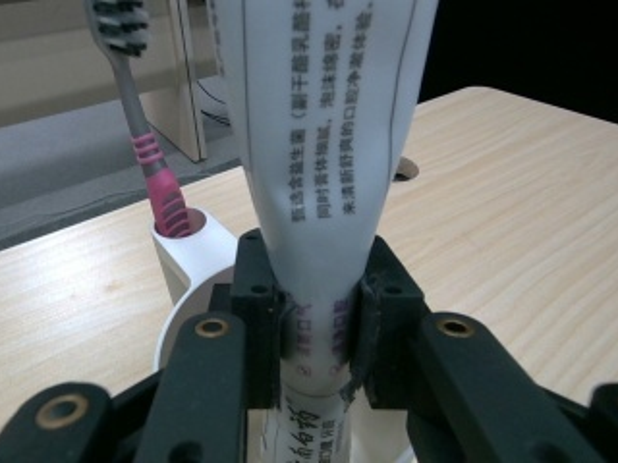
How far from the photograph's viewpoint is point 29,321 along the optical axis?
0.234m

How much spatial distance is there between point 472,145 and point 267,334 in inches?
15.35

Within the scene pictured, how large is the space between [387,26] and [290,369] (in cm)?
6.8

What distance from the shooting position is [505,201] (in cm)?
34.2

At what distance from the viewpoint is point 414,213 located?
0.328m

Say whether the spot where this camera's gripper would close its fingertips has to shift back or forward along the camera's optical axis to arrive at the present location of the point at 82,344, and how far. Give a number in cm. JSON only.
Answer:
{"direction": "forward", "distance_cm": 10.9}

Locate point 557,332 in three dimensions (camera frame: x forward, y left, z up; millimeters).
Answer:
(241, -136, -56)

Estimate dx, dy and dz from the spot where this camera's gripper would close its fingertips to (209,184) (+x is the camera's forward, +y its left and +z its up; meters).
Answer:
(0.244, 0.087, 0.048)

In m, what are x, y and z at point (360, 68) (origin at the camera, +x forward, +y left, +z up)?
(0.059, -0.007, 0.023)

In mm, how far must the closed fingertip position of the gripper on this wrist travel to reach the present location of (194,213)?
64

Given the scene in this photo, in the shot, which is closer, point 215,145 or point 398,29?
point 398,29

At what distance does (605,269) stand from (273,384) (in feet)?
0.926

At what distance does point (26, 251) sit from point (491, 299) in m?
0.313

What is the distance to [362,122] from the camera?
63mm

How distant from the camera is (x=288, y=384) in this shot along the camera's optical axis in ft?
0.302

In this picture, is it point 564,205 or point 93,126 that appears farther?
point 93,126

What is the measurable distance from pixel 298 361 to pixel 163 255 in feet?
0.260

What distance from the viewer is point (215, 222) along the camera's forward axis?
152 mm

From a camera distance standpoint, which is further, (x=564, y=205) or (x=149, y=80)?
(x=149, y=80)

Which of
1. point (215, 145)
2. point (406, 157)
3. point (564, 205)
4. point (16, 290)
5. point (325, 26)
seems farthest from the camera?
point (215, 145)

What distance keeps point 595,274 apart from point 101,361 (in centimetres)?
30.1

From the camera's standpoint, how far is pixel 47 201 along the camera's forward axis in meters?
1.448

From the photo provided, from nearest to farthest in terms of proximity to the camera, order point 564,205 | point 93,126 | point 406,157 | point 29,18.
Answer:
point 564,205, point 406,157, point 29,18, point 93,126

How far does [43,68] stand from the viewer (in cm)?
116.6

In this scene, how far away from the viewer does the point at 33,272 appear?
265 mm

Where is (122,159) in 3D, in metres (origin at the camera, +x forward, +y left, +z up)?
(1.692, 0.780, 0.303)

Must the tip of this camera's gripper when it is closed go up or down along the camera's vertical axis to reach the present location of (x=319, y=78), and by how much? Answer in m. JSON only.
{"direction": "up", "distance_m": 0.029}
